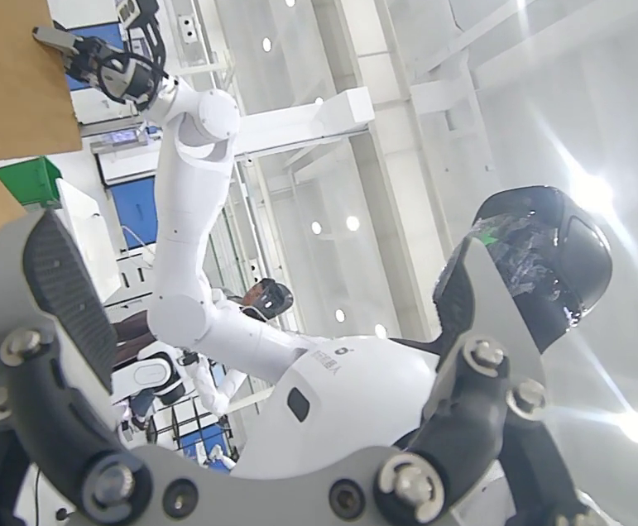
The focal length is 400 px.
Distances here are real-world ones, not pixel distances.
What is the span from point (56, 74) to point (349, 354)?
499mm

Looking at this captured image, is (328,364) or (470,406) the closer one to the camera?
(470,406)

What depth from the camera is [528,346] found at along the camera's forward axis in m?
0.094

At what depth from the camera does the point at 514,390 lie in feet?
0.283

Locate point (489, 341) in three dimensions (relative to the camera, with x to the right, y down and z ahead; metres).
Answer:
(0.034, 0.016, 0.087)

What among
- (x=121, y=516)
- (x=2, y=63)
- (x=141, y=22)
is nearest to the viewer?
(x=121, y=516)

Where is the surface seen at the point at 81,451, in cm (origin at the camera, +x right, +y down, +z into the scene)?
(-4.1, 3.3, 6.6)

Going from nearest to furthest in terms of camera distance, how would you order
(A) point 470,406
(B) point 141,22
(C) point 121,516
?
(C) point 121,516 → (A) point 470,406 → (B) point 141,22

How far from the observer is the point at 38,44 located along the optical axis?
1.331ft

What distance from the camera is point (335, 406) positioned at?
0.436 metres

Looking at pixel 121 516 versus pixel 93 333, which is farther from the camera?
pixel 93 333

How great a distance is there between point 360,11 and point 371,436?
556.8 cm

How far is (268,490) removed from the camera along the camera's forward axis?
63 millimetres

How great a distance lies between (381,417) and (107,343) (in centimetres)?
35.6

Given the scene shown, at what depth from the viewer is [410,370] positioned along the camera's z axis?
0.457 meters

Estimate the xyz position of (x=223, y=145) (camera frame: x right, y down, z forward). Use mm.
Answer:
(-148, -184, 595)

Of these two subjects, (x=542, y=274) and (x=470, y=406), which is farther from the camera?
(x=542, y=274)

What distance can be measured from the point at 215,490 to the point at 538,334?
1.793ft

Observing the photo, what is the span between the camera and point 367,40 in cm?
487.0

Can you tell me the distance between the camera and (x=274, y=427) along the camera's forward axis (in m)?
0.489

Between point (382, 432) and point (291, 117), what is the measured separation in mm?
5151

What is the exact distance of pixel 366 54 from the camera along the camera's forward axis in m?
4.874

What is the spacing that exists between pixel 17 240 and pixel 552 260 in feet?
1.833
